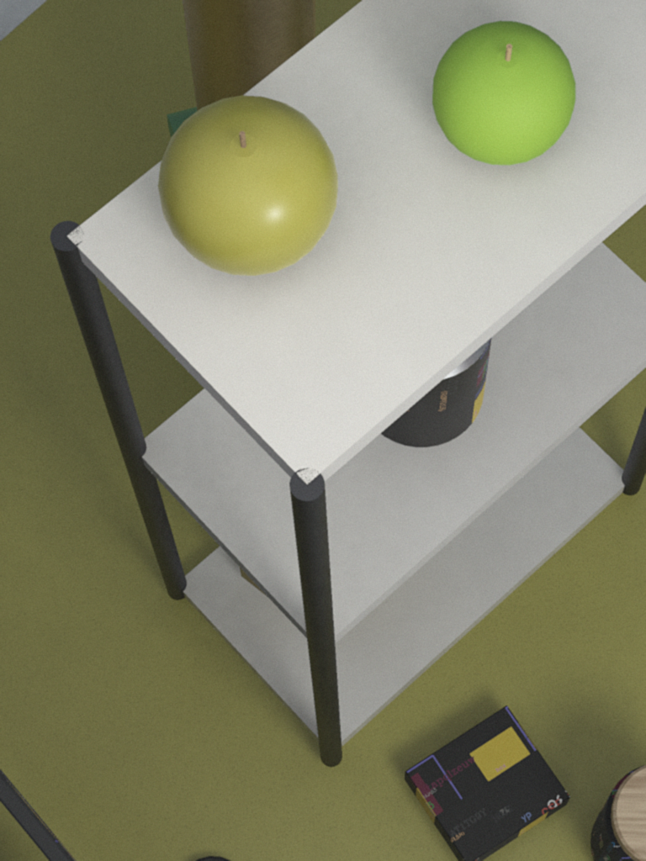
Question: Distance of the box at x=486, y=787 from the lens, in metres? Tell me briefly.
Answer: About 1.38 m from the camera.

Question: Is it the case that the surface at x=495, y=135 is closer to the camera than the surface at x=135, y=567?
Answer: yes

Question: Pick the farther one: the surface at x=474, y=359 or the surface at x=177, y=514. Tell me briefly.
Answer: It's the surface at x=177, y=514.

